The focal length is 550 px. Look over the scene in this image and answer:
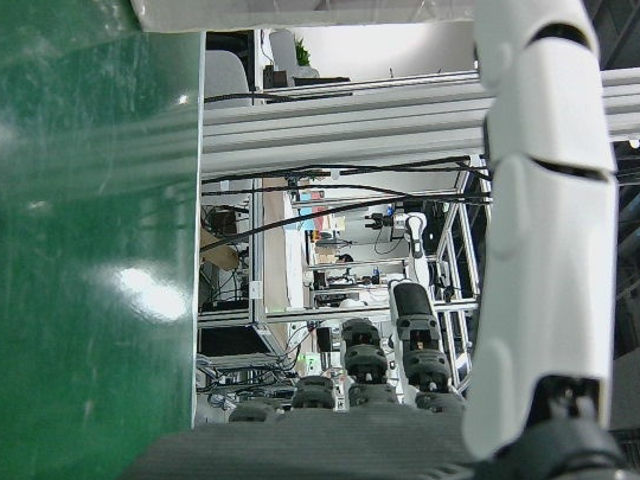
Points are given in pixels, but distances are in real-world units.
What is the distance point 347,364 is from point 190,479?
16.6cm

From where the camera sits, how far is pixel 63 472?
152mm

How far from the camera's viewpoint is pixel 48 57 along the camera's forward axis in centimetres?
16.5

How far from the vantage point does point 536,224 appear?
0.230ft

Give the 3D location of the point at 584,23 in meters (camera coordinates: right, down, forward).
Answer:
(0.039, -0.032, 0.083)

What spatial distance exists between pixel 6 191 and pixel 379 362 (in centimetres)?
15.4

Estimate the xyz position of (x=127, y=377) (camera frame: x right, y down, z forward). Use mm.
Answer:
(-73, 52, 207)

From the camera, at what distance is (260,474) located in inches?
3.14

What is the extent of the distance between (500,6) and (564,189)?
0.110 feet

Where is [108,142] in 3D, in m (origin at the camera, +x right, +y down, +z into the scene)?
(-0.079, -0.036, 0.206)

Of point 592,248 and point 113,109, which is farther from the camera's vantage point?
point 113,109

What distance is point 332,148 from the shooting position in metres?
0.503

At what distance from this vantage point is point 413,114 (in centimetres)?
50.2

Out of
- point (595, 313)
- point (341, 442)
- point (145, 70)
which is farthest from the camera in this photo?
point (145, 70)

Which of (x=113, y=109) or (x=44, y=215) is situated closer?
(x=44, y=215)

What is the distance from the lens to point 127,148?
225mm

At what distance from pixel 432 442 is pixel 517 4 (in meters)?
0.069

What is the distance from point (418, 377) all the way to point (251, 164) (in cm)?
33.0

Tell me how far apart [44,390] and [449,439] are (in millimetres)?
110

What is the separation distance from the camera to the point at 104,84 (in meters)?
0.209

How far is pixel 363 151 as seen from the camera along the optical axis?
502mm

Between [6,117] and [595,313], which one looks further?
[6,117]

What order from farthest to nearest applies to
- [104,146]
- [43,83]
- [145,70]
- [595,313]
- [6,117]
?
1. [145,70]
2. [104,146]
3. [43,83]
4. [6,117]
5. [595,313]
